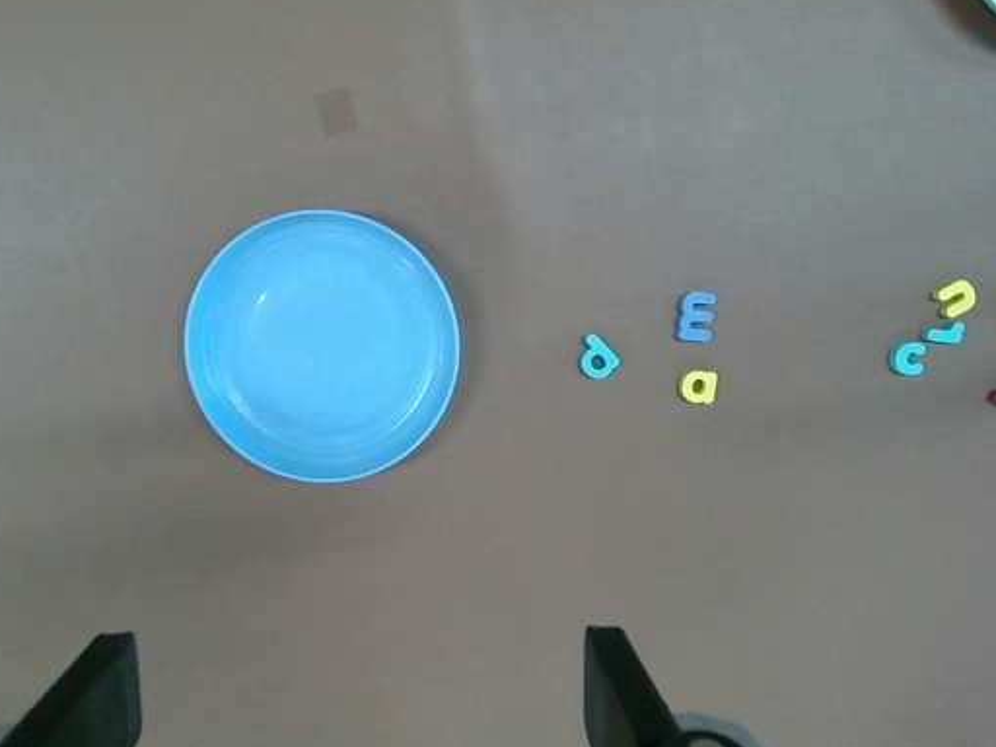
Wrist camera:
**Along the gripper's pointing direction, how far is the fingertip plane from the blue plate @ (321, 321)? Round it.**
40 cm

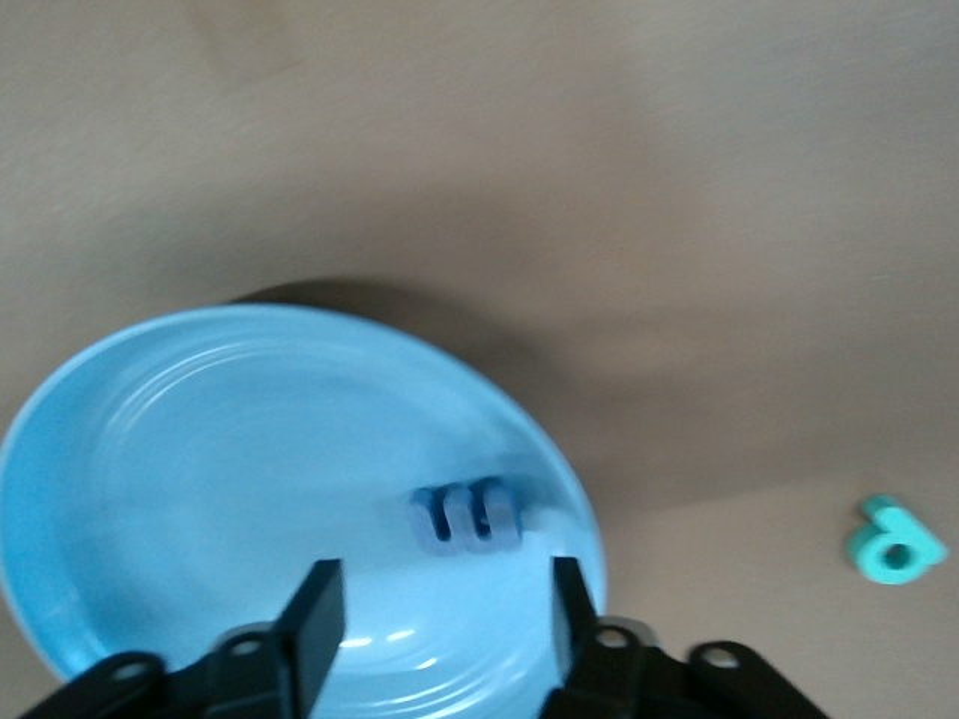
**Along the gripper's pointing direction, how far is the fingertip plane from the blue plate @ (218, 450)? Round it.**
3 cm

